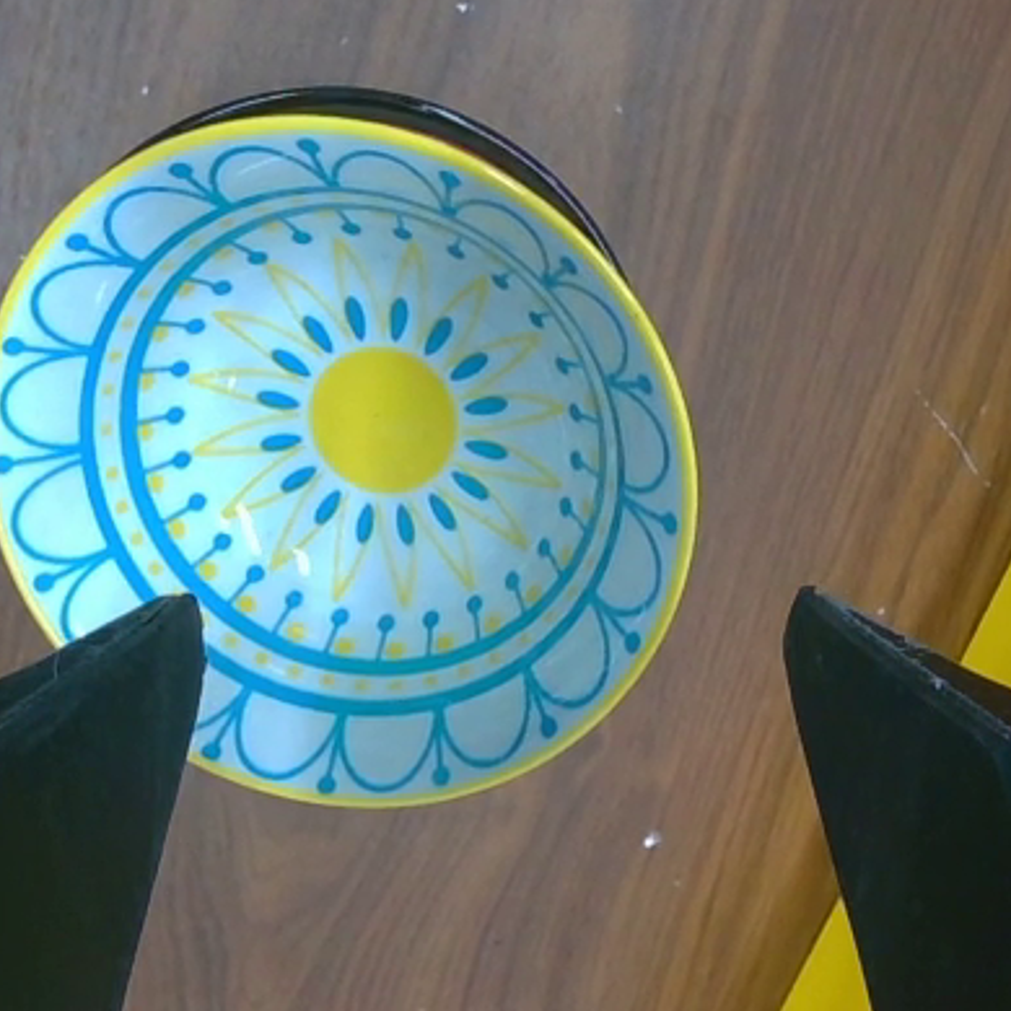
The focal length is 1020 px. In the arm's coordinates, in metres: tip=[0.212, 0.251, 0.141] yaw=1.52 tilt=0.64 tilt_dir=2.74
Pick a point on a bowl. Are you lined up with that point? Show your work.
Bowl: pixel (320, 374)
Going straight down, the gripper lands at: (411, 488)
Offset right in the picture ≈ -0.017 m
Offset up in the picture ≈ 0.023 m
Picture right, in the arm's axes = (cos(yaw), sin(yaw)) = (cos(1.52), sin(1.52)) = (0.051, 0.999)
Picture up, in the arm's axes = (-sin(yaw), cos(yaw)) = (-0.999, 0.051)
Move = offset right × picture right + offset up × picture up = -0.017 × (0.051, 0.999) + 0.023 × (-0.999, 0.051) = (-0.024, -0.016) m
Goal = tip + move = (0.212, 0.251) + (-0.024, -0.016) = (0.188, 0.235) m
Length of the move = √((-0.024)² + (-0.016)²) = 0.029 m
Lined up (within 0.02 m)? 0.029 ≥ 0.02, so no
